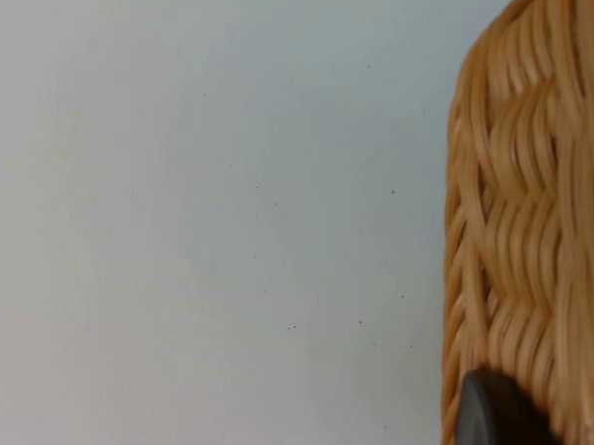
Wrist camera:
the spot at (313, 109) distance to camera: 29.3 cm
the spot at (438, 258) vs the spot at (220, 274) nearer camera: The spot at (220, 274)
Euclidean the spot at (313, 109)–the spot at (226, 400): 14.0 cm
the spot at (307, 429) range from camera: 26.3 cm
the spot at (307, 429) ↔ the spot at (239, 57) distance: 17.1 cm
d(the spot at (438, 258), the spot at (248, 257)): 10.3 cm
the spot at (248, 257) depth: 26.6 cm
